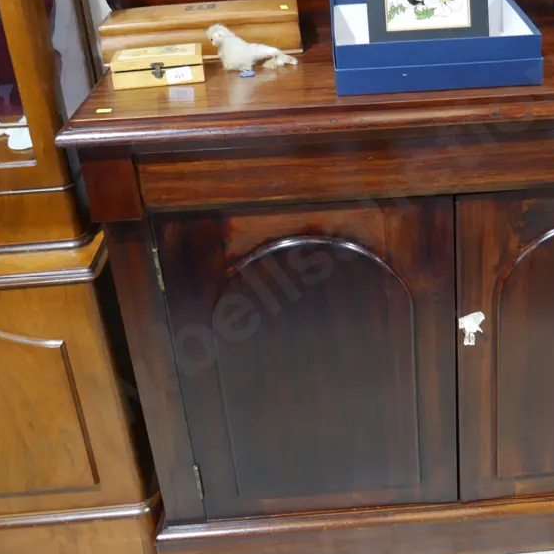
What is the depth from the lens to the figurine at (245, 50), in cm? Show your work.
Edges: (207, 29), (296, 66)
Actual size across the view ~ 15.4 cm
Size in the image = sqrt((296 - 207)**2 + (66 - 29)**2) = 96 px
Focal length ~ 820 px
Distance = focal length * actual size / size in the image = 820 * 15.4 / 96 = 131.5 cm
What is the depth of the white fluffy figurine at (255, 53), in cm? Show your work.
Edges: (208, 29), (296, 65)
Actual size across the view ~ 15.4 cm
Size in the image = sqrt((296 - 208)**2 + (65 - 29)**2) = 95 px
Distance = focal length * actual size / size in the image = 820 * 15.4 / 95 = 132.9 cm
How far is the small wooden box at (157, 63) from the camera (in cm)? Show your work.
Edges: (110, 70), (202, 61)
Actual size across the view ~ 14.8 cm
Size in the image = sqrt((202 - 110)**2 + (70 - 61)**2) = 92 px
Distance = focal length * actual size / size in the image = 820 * 14.8 / 92 = 131.9 cm
